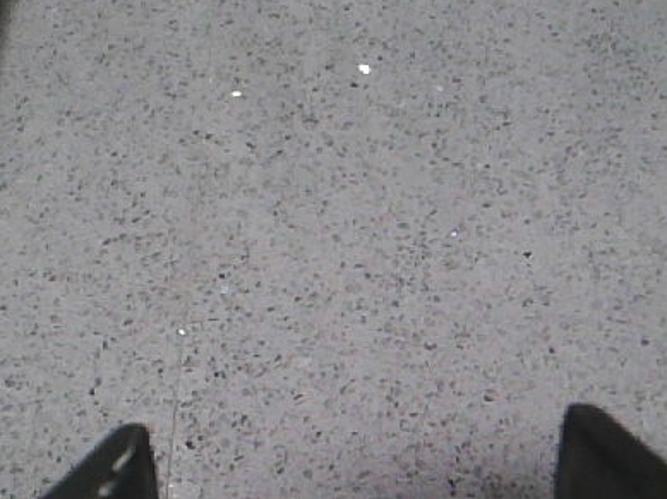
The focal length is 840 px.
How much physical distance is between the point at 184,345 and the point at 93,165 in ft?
0.282

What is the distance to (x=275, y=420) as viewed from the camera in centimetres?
27.2

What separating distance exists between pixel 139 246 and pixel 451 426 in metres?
0.128

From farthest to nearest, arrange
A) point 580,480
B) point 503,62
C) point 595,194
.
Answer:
point 503,62 → point 595,194 → point 580,480

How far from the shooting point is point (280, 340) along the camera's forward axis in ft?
0.935

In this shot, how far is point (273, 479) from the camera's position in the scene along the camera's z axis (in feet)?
0.862

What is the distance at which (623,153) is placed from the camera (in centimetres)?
31.3

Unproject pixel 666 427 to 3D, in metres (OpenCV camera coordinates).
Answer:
(0.103, 0.055, 0.262)

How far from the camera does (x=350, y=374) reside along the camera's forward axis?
278mm

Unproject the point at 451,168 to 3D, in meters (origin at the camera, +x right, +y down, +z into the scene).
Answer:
(0.044, -0.030, 0.315)

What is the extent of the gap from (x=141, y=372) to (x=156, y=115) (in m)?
0.108

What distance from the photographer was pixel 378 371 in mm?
277

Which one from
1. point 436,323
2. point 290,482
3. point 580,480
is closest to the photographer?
point 580,480

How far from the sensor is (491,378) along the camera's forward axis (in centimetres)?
27.4

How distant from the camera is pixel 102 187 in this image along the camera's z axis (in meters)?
0.320

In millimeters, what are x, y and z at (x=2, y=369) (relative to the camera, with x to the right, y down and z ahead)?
(-111, 40, 287)

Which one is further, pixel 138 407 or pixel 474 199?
pixel 474 199

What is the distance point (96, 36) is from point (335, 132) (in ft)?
0.375

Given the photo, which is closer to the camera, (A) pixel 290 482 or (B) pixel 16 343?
(A) pixel 290 482

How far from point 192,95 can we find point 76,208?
0.065m

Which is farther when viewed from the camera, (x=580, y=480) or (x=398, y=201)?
(x=398, y=201)

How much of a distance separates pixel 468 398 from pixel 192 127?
15.0 centimetres

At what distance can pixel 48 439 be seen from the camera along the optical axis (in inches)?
10.77
